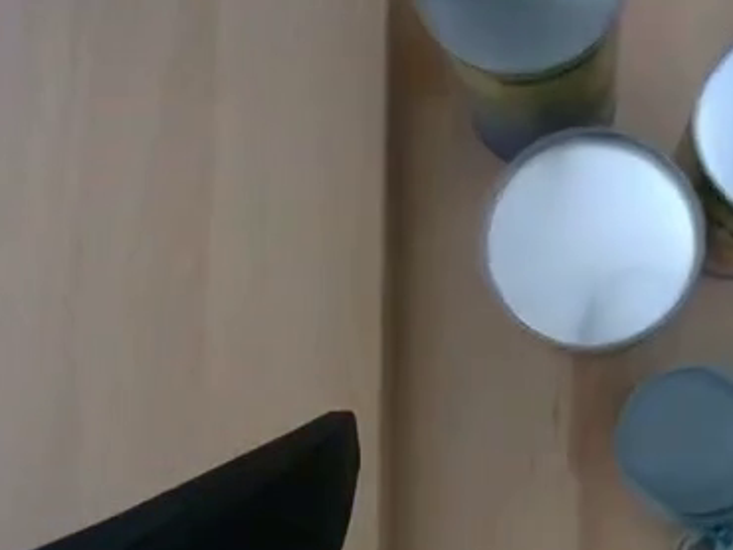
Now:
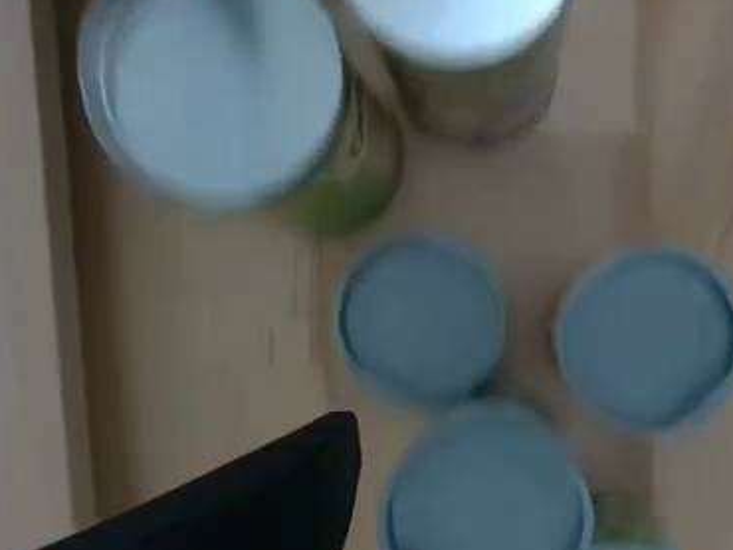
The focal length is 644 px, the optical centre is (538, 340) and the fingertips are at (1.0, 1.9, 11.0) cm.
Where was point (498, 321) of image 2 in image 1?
out of view
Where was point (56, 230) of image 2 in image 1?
[383, 353]
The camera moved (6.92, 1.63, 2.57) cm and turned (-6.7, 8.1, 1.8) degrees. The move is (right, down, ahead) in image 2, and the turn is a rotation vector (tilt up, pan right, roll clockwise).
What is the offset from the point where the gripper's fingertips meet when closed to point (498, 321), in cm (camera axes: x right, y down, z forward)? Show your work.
Same point in image 1: out of view, so can't triangulate
Depth ≈ 24.4 cm
Right of the camera = (x - centre x) * depth / focal length = (498 - 538) * 24.4 / 644 = -1.5 cm
Down from the camera = (y - centre y) * depth / focal length = (321 - 340) * 24.4 / 644 = -0.7 cm
Offset = (right, down, depth) - fingertips = (-1.5, -0.7, 24.4) - (1.0, 1.9, 11.0) = (-2.5, -2.6, 13.4) cm
If I closed now, would that point be between the fingertips? no
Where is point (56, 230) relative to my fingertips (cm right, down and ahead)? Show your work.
Same point in image 1: (383, 353)
Lens distortion: small
Corrected for the turn = (383, 353) rotated by (6.7, -8.1, -1.8) degrees = (281, 283)
Parallax in x = 281 - 56 = 225 px
Pixels from centre = 281 - 538 = -257 px
Depth = (focal length * move right - pixels from centre * move ahead) / parallax = (644 * 6.92 - (-257) * 2.57) / 225 = (4456.48 - (-660.49)) / 225 = 5116.97 / 225 = 22.7 cm
Right of the camera ≈ -17.2 cm
Down from the camera ≈ -4.0 cm
Offset = (right, down, depth) - fingertips = (-17.2, -4.0, 22.7) - (1.0, 1.9, 11.0) = (-18.2, -5.9, 11.7) cm
If I closed now, would that point be between the fingertips? no
